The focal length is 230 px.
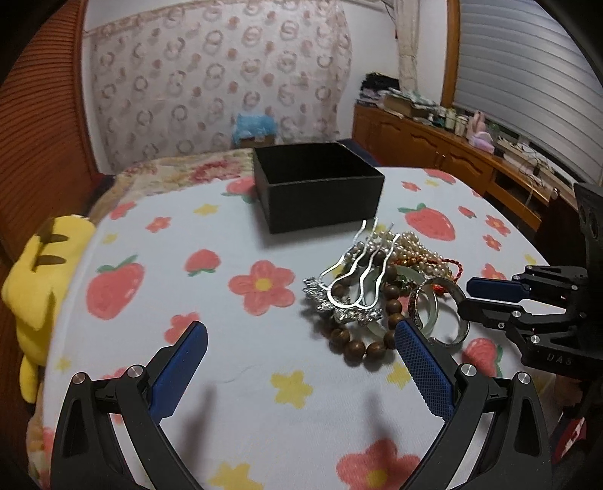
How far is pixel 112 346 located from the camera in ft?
0.44

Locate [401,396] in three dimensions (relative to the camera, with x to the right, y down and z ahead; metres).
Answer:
(0.067, 0.094, 0.125)

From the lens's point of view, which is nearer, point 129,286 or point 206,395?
point 206,395

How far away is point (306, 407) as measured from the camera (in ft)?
0.40

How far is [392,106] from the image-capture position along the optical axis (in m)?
1.49

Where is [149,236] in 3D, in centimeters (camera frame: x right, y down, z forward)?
(-18.2, -2.4, 23.5)

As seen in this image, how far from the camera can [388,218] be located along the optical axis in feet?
0.90

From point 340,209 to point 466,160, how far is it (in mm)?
1339

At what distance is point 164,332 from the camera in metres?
0.15

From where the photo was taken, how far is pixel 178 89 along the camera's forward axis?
1.33m

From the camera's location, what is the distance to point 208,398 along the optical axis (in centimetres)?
12.1

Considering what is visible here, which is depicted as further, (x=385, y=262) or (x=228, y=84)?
(x=228, y=84)

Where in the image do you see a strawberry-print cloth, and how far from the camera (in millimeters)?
(234, 377), 134 millimeters

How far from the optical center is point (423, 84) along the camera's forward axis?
4.723 feet

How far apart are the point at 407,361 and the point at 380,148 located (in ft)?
6.82

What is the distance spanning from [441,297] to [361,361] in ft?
0.34

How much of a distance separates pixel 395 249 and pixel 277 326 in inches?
4.92
